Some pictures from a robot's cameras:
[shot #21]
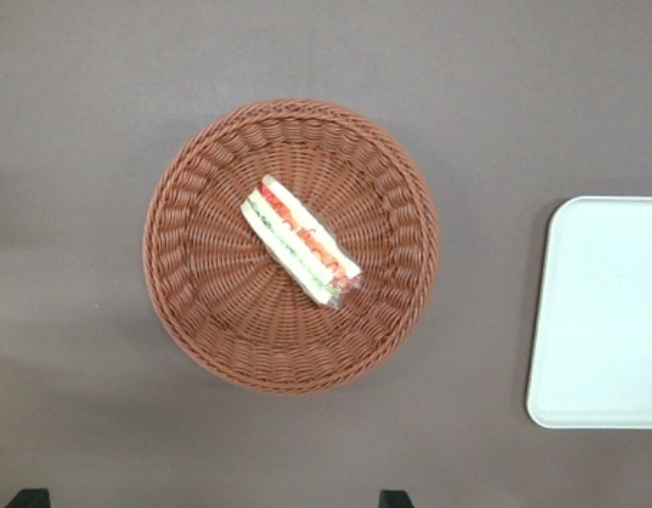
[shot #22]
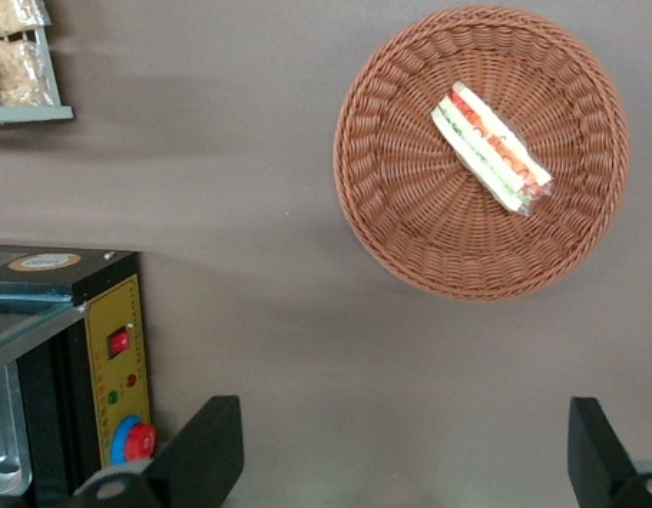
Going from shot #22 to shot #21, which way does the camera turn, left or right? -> Right.
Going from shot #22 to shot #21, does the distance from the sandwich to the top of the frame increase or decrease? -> Increase.
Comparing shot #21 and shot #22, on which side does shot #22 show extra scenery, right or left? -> Left.
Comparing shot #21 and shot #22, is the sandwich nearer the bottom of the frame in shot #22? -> No.
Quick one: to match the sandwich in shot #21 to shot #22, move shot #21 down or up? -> Up.
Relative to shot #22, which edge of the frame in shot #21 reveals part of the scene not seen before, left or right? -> Right.
